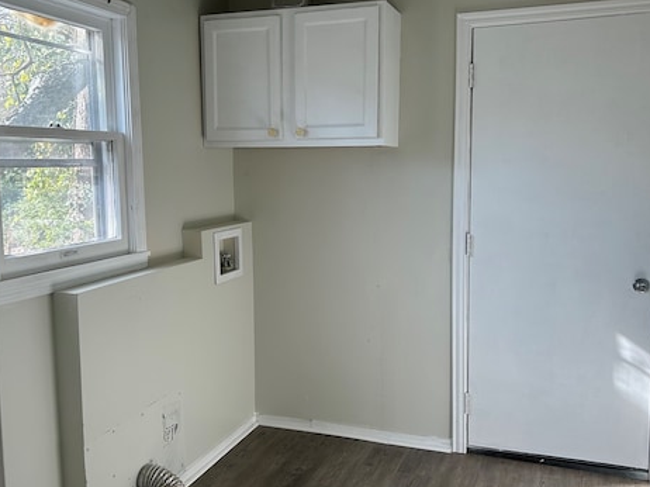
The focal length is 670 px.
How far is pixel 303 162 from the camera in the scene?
3.50 meters

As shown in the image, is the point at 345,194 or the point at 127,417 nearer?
the point at 127,417

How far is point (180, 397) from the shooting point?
3.04 metres

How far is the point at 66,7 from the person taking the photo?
8.14 ft

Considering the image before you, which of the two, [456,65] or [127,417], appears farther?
[456,65]

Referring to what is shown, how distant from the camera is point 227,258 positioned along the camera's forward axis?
136 inches

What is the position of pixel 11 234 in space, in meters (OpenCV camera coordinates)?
(-1.08, -0.03, 2.29)

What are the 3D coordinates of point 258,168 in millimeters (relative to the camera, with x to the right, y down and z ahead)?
(-360, -405, 3589)

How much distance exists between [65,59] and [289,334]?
6.01 ft

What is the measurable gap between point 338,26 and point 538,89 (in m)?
0.96

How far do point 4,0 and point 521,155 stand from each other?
2212mm

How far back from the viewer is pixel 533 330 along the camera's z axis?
10.5 feet

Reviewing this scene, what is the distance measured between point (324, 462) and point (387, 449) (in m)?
0.36

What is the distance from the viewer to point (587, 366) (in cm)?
314

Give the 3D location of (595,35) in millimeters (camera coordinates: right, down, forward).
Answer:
(1196, -916, 2956)

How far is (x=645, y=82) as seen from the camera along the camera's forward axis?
291 centimetres

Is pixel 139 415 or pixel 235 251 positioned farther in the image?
pixel 235 251

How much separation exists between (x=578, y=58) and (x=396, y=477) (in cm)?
210

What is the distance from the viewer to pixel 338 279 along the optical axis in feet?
11.6

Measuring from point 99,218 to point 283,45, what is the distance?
1.18 metres

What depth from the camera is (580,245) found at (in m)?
3.07
